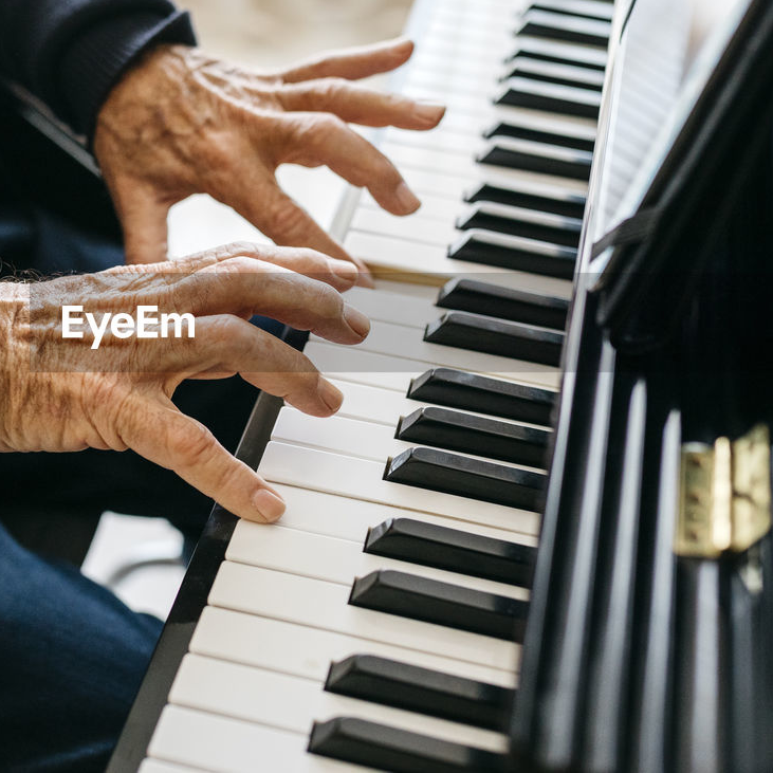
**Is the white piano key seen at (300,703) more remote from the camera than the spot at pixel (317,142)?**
Nope.

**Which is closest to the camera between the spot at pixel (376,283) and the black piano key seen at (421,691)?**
Checking the spot at pixel (376,283) against the black piano key seen at (421,691), the one with less depth is the black piano key seen at (421,691).

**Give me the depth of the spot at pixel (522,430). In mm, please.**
Seen from the camera, the spot at pixel (522,430) lies at a depth of 712 mm.

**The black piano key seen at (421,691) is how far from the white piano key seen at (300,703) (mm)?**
The black piano key seen at (421,691) lies at a distance from the white piano key seen at (300,703) of about 51 mm.

